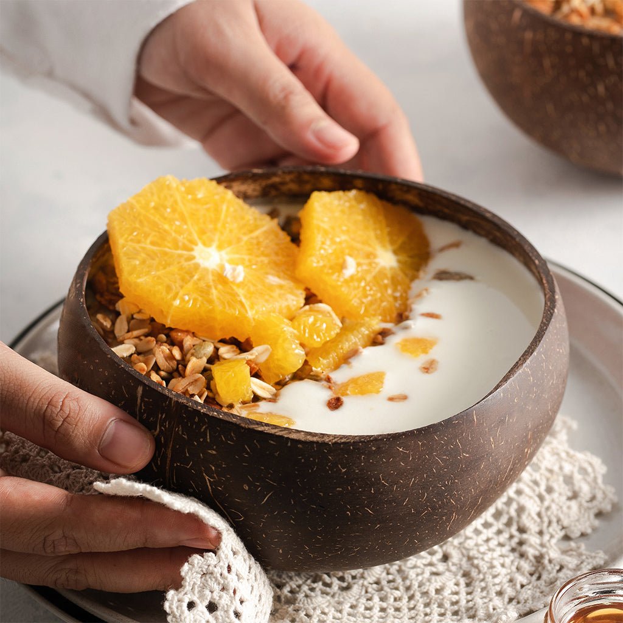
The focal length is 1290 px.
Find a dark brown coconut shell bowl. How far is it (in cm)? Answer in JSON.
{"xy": [339, 471], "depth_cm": 32.6}
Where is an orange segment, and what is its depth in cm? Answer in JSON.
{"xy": [203, 258], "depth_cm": 38.6}
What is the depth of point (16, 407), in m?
0.346
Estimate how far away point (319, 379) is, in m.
0.363
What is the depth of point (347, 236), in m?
0.405
